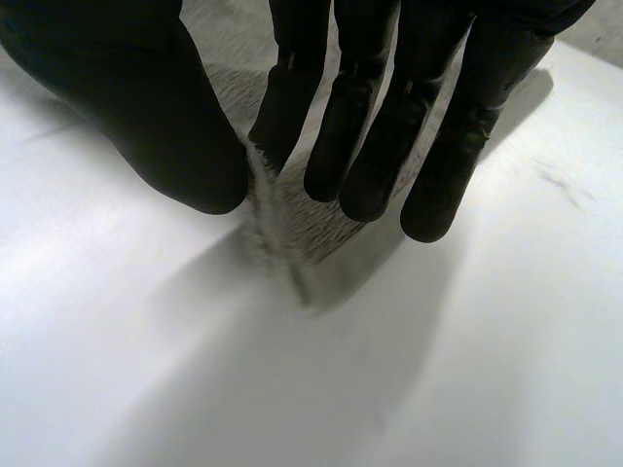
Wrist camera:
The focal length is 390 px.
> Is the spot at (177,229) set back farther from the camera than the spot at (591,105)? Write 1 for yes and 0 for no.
0
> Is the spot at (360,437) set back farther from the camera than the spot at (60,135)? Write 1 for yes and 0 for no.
0
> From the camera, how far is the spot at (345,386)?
129 millimetres
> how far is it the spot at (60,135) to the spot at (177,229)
77 millimetres
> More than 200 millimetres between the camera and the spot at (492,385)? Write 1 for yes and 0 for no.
0
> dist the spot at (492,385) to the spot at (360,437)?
56 millimetres
